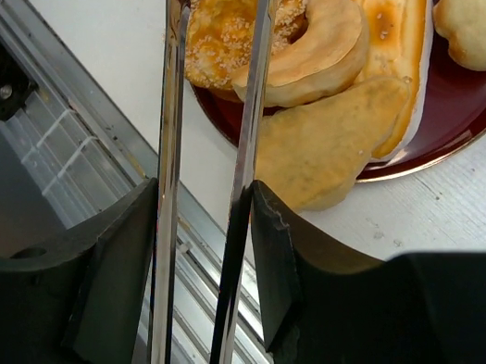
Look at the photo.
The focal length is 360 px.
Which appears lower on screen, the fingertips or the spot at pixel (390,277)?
The spot at pixel (390,277).
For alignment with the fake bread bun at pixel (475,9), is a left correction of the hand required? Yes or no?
No.
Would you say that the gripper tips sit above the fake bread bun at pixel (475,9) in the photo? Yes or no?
No.
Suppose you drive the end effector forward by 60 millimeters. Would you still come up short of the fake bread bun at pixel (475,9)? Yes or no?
Yes.
